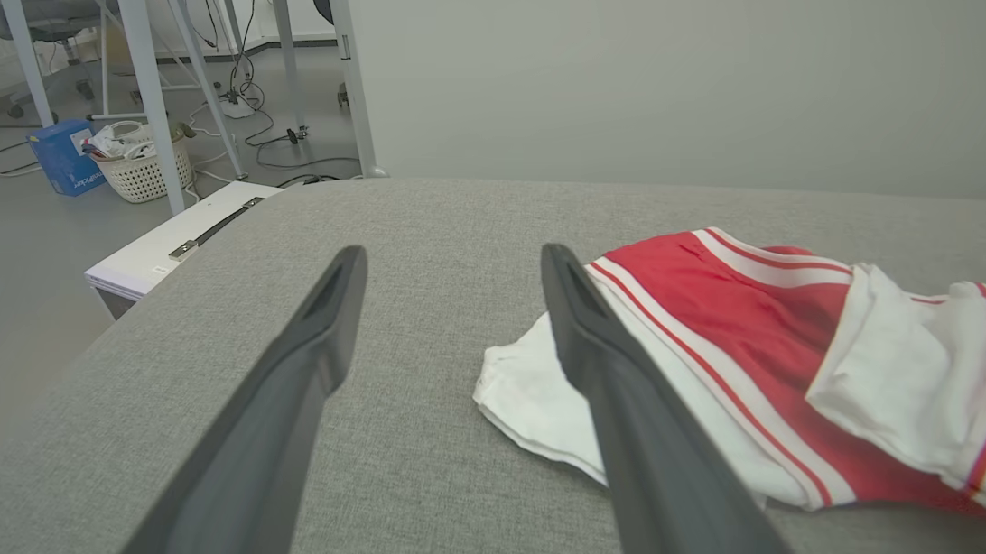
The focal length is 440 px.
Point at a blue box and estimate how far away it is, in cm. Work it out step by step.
Location: (72, 172)
Edges: (56, 123), (81, 193)
Apparent size = √((81 − 56)² + (193 − 123)²) = 74 px
True size ≈ 21.4 cm
Distance from the camera = focal length × true size / apparent size = 440 × 21.4 / 74 = 127.2 cm
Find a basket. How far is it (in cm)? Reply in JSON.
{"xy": [133, 174], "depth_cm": 120.6}
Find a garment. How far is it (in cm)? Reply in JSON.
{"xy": [835, 373], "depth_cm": 17.7}
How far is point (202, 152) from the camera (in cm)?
152.1
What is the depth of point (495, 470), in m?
0.190
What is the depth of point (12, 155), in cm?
175.7
